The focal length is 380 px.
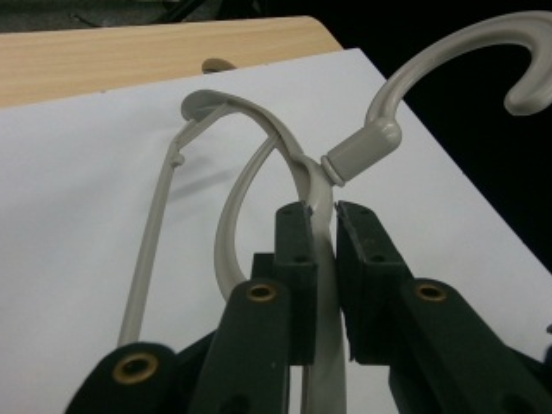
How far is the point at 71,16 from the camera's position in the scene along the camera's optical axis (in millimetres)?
1246

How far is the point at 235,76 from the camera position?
1.389ft

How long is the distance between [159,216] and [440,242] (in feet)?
1.059

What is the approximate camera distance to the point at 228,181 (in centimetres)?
34.8

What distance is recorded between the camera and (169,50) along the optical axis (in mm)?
425

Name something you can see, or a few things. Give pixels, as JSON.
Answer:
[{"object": "hanger", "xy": [318, 194]}]

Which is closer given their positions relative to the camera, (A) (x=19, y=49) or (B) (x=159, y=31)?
(A) (x=19, y=49)

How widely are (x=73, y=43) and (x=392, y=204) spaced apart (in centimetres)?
37.5

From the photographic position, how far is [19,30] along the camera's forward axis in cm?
114.2

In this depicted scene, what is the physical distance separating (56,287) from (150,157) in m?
0.127

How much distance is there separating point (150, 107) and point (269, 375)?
34.4 cm

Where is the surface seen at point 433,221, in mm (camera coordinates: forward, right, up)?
(452, 194, -18)

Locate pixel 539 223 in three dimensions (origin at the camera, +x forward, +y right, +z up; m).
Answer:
(0.821, 0.598, -0.037)

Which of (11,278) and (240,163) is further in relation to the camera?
(240,163)

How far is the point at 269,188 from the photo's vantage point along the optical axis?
0.366 meters

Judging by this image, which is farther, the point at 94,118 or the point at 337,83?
the point at 337,83

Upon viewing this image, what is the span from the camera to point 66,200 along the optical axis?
0.909 feet

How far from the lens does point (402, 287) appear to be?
0.215ft
